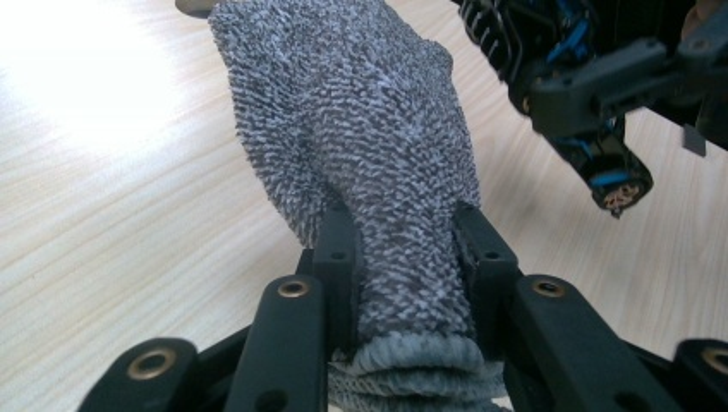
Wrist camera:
How far does the camera sit from the point at column 424, row 381 (cm)? Round it. Return JSON.
Answer: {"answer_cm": 8}
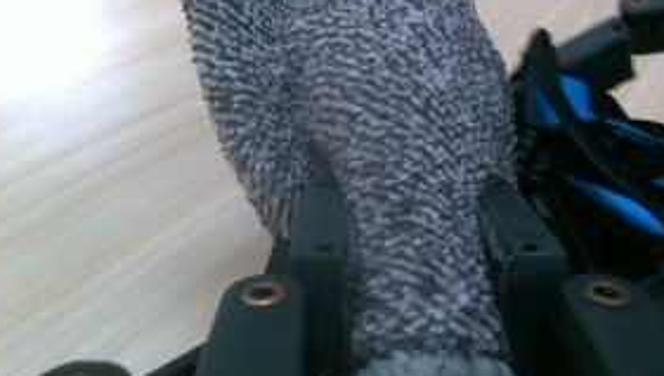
How far does the camera sit from the point at column 86, row 65 (cm)? Round it. Return JSON.
Answer: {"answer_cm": 24}
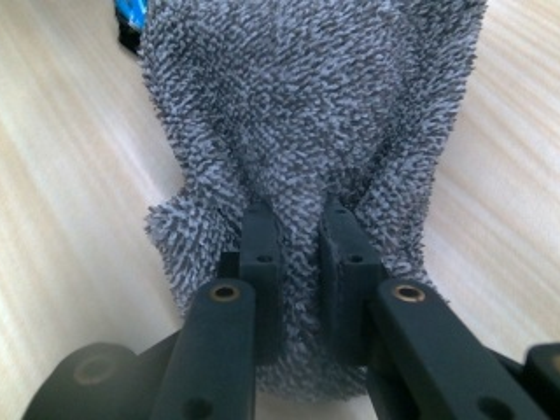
How far does the camera sit from the point at column 0, row 21 (cm)? Round it. Return JSON.
Answer: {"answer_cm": 16}
